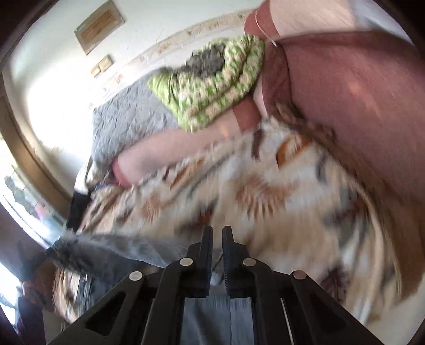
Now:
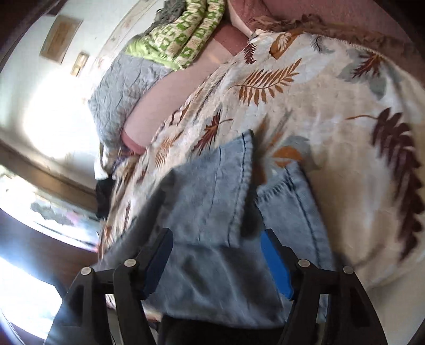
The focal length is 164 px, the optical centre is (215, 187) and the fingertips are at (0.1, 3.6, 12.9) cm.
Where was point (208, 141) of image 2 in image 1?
[198, 231]
